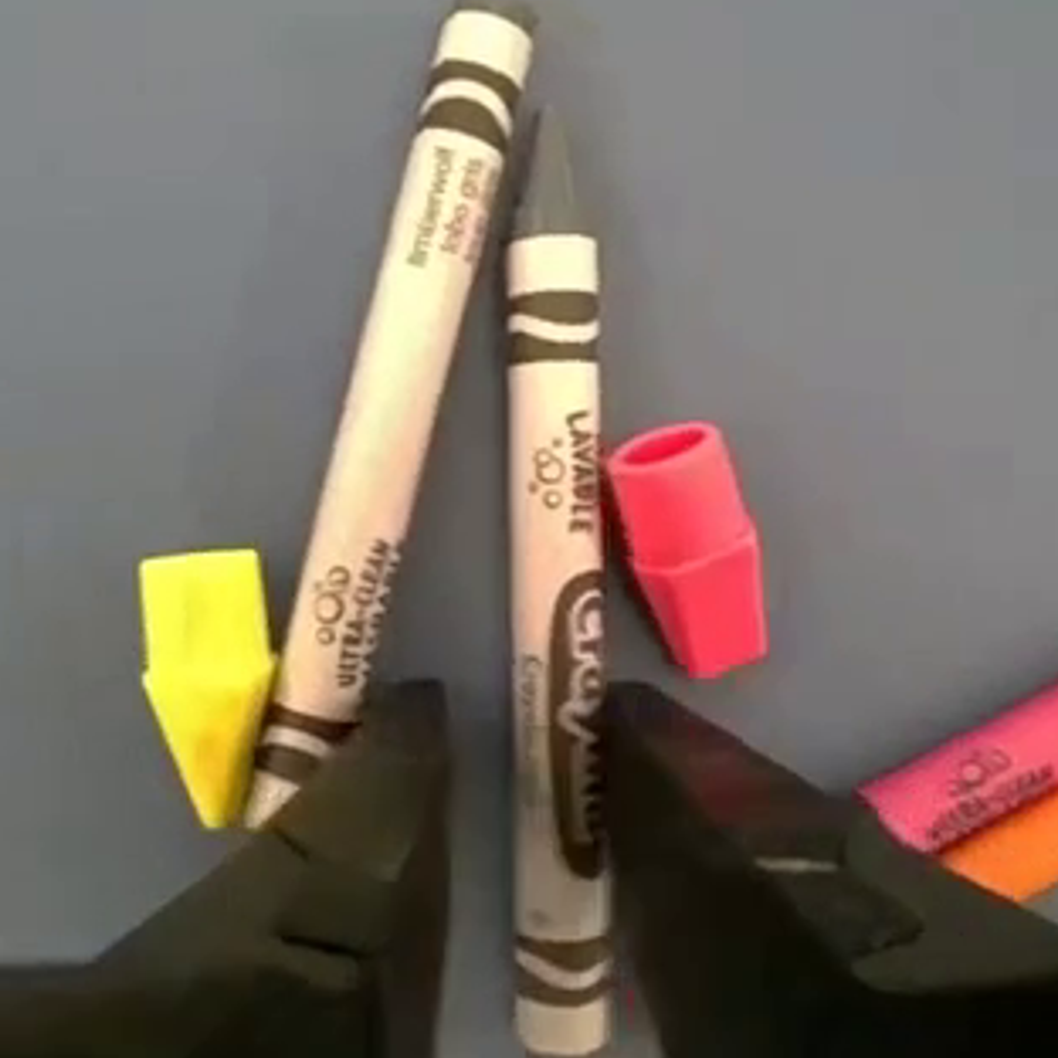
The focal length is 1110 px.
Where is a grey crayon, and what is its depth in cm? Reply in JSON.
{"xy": [557, 605], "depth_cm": 10.0}
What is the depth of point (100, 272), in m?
0.10
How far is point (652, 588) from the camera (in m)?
0.10
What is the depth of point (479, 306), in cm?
10.3
